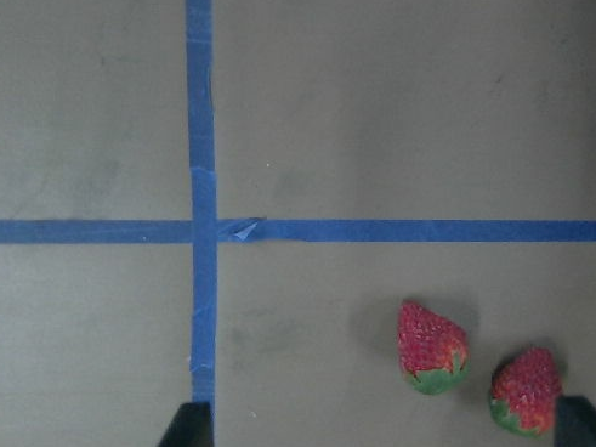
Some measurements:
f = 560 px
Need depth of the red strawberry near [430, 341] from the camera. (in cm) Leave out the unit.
22.9
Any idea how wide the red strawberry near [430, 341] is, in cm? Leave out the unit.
2.8
